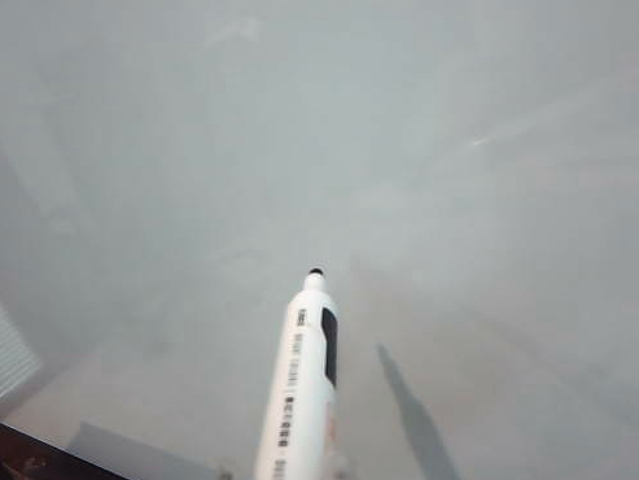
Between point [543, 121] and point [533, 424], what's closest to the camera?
point [543, 121]

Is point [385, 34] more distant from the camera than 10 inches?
no

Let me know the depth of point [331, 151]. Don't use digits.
eight inches

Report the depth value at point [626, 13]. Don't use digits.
five inches

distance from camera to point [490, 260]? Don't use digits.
seven inches

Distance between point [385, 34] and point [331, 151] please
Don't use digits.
two inches

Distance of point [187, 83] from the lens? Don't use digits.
nine inches

